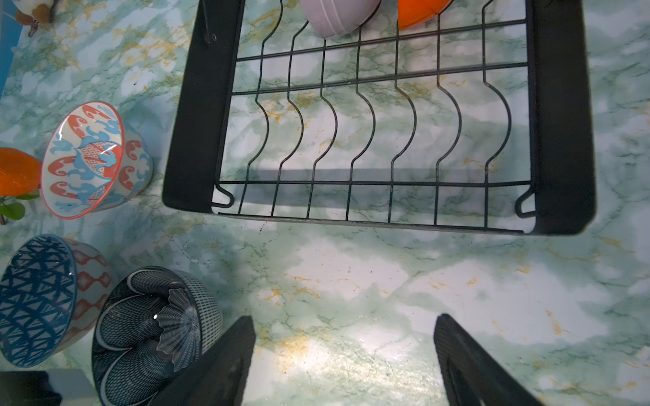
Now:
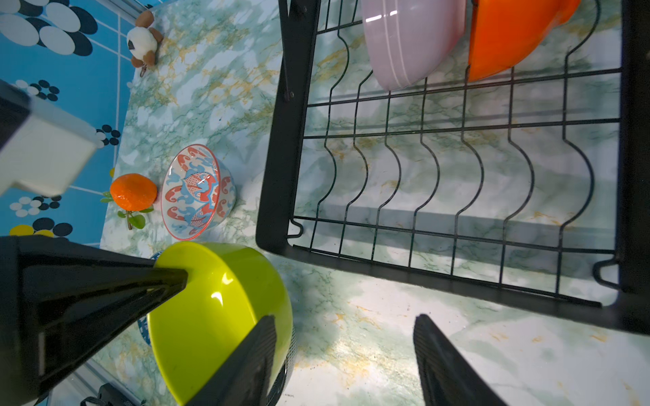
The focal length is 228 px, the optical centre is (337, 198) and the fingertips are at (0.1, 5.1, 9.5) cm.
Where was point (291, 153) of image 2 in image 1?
[217, 110]
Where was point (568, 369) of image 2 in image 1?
[500, 306]
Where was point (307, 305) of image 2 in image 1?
[238, 284]
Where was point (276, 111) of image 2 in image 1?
[192, 53]
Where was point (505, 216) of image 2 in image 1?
[436, 161]
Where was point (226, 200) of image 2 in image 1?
[135, 168]
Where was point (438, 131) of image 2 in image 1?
[373, 81]
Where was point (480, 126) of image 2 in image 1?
[411, 73]
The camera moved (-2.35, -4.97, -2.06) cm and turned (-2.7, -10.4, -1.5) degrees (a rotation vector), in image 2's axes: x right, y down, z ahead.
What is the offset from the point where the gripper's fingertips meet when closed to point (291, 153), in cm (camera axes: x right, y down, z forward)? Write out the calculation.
Match in image 1: (217, 110)
Lens distortion: small
With the camera's turn undone = (217, 110) rotated by (2.7, 10.4, 1.5) degrees = (266, 102)
Disparity in y = 102 - 153 = -51 px
Pixels from centre = 102 - 198 = -96 px
Depth = (focal length * move down - pixels from centre * move ahead) / disparity = (228 * (-4.97) - (-96) * (-2.06)) / (-51) = (-1133.16 - 197.76) / (-51) = -1330.92 / (-51) = 26.1 cm
Right of the camera: about -5.3 cm
Down from the camera: about -4.9 cm
From the fingertips = (right, down, depth) - fingertips = (-5.3, -4.9, 26.1) - (0.1, 5.1, 9.5) = (-5.4, -10.0, 16.6) cm
Between the fingers? no
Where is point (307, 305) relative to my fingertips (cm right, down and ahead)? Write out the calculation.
Match in image 1: (238, 284)
Lens distortion: small, but non-square pixels can throw off triangulation
Depth: about 27.1 cm
Right of the camera: about -3.6 cm
Down from the camera: about 11.8 cm
From the fingertips = (right, down, depth) - fingertips = (-3.6, 11.8, 27.1) - (0.1, 5.1, 9.5) = (-3.7, 6.7, 17.6) cm
Between the fingers? no
